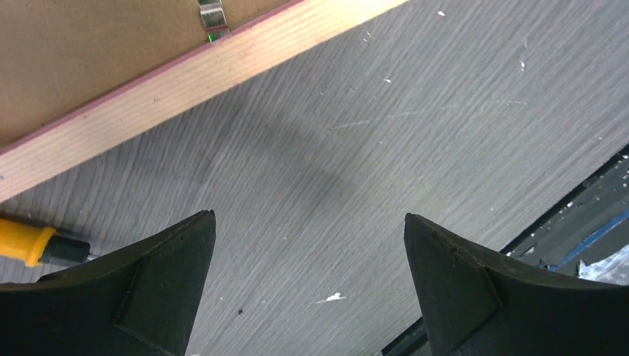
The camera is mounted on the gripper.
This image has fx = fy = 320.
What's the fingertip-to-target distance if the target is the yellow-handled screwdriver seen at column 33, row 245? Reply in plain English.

Approximately 12.8cm.

